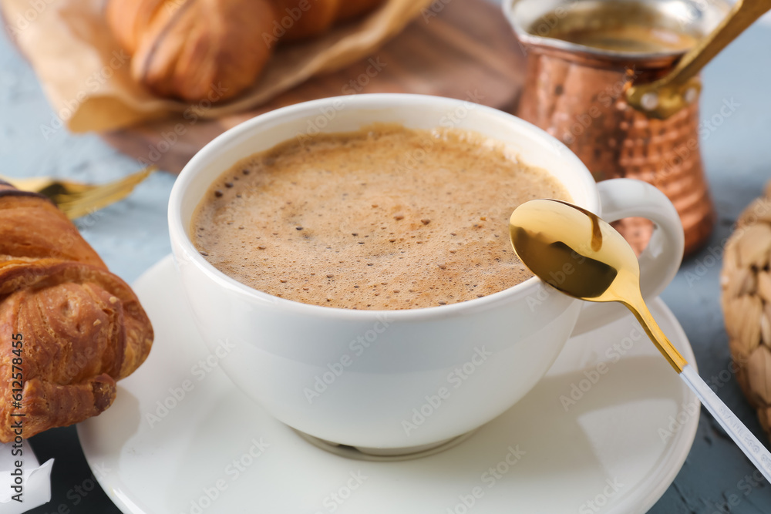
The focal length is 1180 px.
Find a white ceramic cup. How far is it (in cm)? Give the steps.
Position in the image: (415, 344)
Edge pixels: (196, 321), (678, 260)
Apparent span = √((678 - 196)² + (321 - 260)²) = 486 px
Real span ≈ 10.6 cm
Depth = focal length · real span / apparent span = 1180 · 10.6 / 486 = 25.7 cm
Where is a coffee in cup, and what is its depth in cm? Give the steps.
Position in the image: (372, 216)
Edge pixels: (190, 229), (570, 198)
Apparent span = √((570 - 190)² + (229 - 198)²) = 381 px
Real span ≈ 9.3 cm
Depth = focal length · real span / apparent span = 1180 · 9.3 / 381 = 28.8 cm
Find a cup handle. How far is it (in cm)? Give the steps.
Position in the image: (656, 248)
Edge pixels: (621, 316), (653, 186)
Apparent span = √((653 - 621)² + (316 - 186)²) = 134 px
Real span ≈ 3.2 cm
Depth = focal length · real span / apparent span = 1180 · 3.2 / 134 = 28.2 cm
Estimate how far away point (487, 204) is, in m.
0.292
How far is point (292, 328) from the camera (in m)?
0.245
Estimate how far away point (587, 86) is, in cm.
35.3
